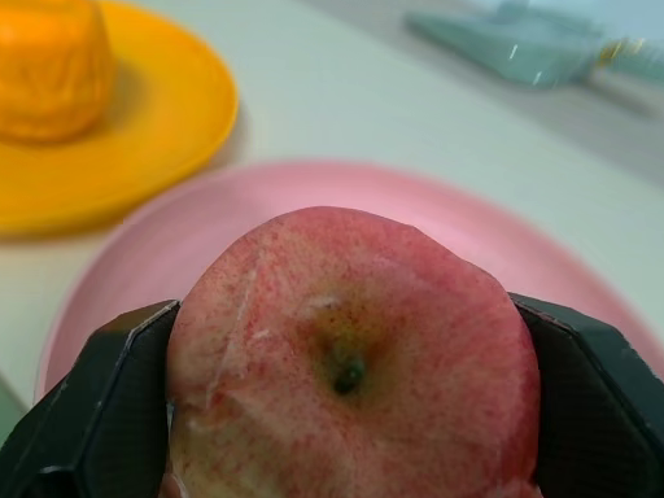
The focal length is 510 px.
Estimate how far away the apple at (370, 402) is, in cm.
7.7
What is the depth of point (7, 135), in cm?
21.5
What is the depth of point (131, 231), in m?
0.177
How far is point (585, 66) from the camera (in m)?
0.427
